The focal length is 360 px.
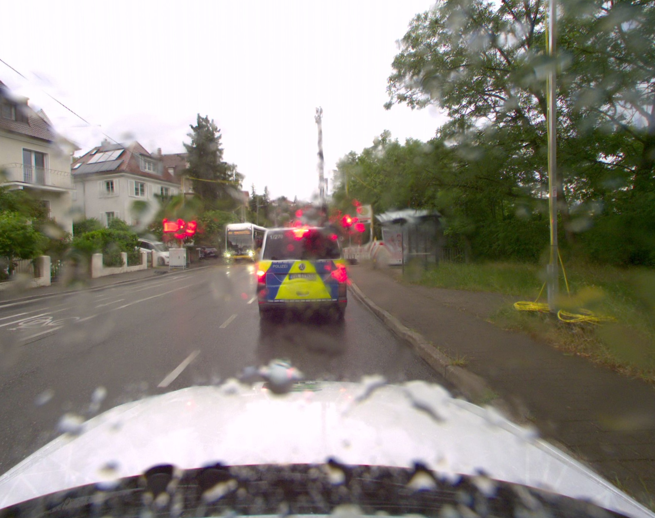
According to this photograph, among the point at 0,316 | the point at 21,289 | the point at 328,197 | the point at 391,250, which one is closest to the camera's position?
the point at 0,316

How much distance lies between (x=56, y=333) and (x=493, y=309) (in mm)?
7547

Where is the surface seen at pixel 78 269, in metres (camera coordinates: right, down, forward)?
(-14.15, 0.59, 18.90)

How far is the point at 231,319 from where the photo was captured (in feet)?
24.7

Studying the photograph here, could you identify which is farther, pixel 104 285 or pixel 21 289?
pixel 104 285

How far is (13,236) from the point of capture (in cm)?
1126

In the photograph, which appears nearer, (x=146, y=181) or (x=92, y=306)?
(x=92, y=306)

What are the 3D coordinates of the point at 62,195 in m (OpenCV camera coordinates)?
(-17.30, -4.07, 21.42)

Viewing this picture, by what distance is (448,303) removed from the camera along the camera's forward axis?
340 inches

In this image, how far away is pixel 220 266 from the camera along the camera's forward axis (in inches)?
1016

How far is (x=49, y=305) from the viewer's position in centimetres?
906

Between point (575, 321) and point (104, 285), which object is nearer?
point (575, 321)

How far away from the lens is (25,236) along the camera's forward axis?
11.9 meters

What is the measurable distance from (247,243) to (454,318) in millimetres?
26781

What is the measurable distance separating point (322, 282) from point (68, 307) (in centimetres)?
660

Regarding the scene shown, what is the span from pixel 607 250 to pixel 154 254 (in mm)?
22527

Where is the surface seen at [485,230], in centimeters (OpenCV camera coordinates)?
(752, -140, 1850)

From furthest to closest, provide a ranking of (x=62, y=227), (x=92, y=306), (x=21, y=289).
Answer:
1. (x=62, y=227)
2. (x=21, y=289)
3. (x=92, y=306)

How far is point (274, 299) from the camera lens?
710 centimetres

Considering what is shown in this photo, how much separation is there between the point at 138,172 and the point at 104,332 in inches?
1290

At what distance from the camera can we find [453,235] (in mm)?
23647

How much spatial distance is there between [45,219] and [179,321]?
17.7m

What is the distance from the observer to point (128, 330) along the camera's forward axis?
6431mm
